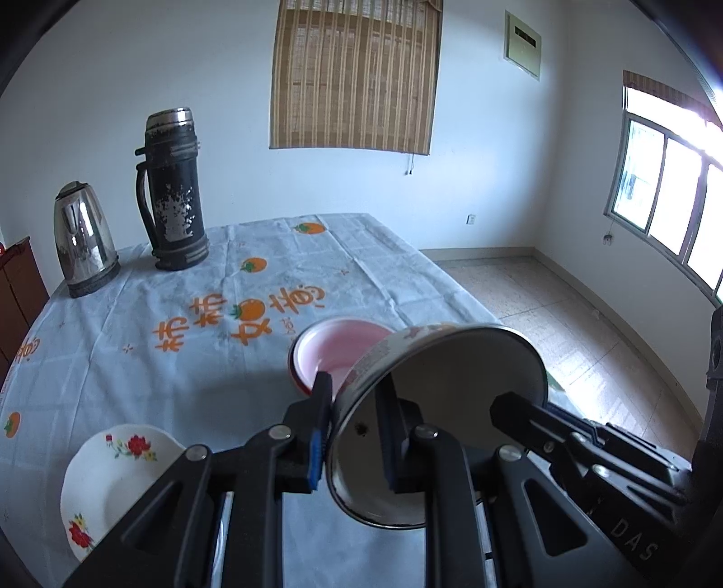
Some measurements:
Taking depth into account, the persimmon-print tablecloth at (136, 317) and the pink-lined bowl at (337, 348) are 360 mm apart.
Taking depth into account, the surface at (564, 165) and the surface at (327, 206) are 2768 mm apart.
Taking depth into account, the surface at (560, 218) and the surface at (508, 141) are 1173 mm apart.
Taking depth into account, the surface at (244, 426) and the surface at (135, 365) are 196 mm apart.
